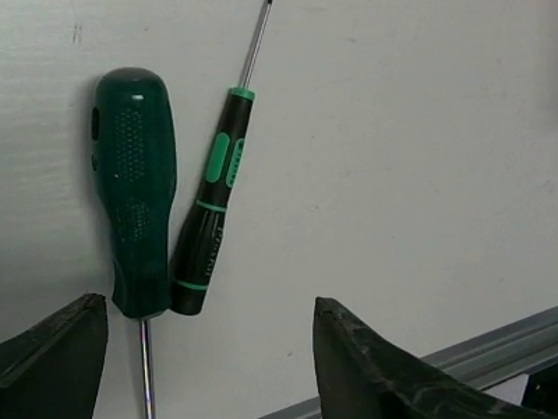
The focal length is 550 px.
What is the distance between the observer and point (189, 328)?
0.839 feet

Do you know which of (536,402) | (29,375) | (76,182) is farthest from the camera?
(536,402)

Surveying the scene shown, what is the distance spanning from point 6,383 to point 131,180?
118 millimetres

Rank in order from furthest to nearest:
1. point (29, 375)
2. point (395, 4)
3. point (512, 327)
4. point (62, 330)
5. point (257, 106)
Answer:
point (512, 327) > point (395, 4) > point (257, 106) > point (62, 330) > point (29, 375)

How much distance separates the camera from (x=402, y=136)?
0.964ft

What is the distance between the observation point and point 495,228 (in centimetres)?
36.2

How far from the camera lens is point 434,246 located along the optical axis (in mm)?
335

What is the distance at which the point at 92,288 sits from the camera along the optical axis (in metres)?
0.223

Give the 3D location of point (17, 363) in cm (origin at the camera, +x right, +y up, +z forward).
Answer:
(-4.5, -2.7, 8.9)

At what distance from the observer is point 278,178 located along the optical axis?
0.848ft

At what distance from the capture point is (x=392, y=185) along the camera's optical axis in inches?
11.82

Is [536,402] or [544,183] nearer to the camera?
[544,183]

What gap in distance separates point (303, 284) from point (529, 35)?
188mm

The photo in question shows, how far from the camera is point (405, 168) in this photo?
0.302m

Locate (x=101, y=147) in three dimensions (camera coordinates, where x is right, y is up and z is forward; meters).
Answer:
(-0.062, 0.022, 0.187)

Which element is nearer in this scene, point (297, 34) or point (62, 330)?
point (62, 330)

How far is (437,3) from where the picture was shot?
0.280 metres

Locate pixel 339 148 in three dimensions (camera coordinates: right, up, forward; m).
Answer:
(0.029, 0.029, 0.273)

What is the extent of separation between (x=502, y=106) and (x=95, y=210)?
9.42 inches

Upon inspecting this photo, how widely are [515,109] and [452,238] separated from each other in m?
0.082

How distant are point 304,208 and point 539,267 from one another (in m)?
0.221

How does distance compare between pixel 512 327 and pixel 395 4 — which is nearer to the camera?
pixel 395 4

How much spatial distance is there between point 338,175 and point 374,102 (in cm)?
3.9
